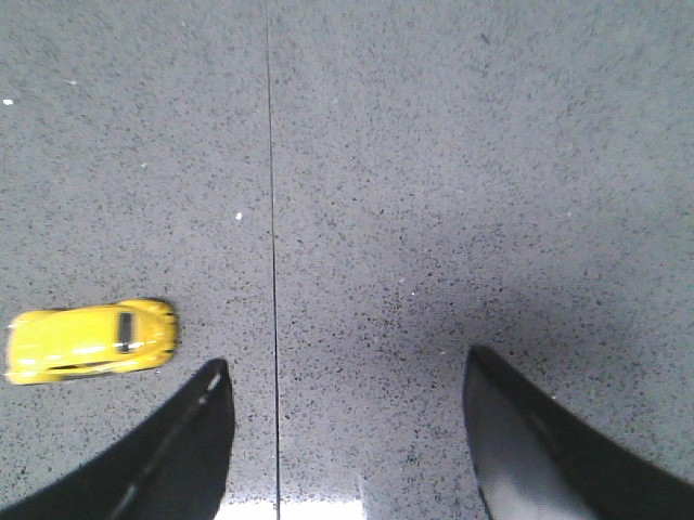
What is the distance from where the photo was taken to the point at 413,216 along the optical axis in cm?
37.4

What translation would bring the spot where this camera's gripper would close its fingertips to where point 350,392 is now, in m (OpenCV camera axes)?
(0.002, 0.061, 0.227)

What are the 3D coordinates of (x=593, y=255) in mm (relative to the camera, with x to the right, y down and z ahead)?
(167, 5, 359)

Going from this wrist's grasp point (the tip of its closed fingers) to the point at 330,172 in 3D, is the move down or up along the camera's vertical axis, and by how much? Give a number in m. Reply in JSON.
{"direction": "up", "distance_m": 0.086}

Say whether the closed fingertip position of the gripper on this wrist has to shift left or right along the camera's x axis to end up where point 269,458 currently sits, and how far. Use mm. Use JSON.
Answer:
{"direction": "left", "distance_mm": 49}

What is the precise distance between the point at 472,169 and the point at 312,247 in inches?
4.99

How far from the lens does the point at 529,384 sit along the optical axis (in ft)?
0.31

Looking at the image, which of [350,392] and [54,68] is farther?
[54,68]

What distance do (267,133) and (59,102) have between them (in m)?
0.17

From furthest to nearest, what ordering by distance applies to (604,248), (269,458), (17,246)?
(17,246)
(604,248)
(269,458)

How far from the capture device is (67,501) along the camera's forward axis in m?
0.07

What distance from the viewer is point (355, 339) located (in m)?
0.35

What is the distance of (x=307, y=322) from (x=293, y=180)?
104mm

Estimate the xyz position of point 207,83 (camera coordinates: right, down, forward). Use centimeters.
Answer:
(-10.5, -12.6, 41.4)

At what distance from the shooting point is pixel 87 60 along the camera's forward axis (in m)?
0.42

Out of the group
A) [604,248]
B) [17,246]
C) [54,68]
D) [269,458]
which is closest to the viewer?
[269,458]

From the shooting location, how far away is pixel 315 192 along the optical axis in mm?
384

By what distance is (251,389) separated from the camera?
348mm

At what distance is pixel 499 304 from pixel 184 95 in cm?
27.9

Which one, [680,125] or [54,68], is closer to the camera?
[680,125]

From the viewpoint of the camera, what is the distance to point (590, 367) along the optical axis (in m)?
0.34

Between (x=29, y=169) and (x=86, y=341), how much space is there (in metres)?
0.15

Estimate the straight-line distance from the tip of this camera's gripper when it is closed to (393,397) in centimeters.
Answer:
23.5

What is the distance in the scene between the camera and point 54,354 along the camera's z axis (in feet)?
1.09

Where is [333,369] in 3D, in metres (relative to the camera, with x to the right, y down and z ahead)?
(-0.007, 0.080, 0.348)

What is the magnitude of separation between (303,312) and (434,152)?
0.15 meters

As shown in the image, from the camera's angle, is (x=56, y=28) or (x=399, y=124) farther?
(x=56, y=28)
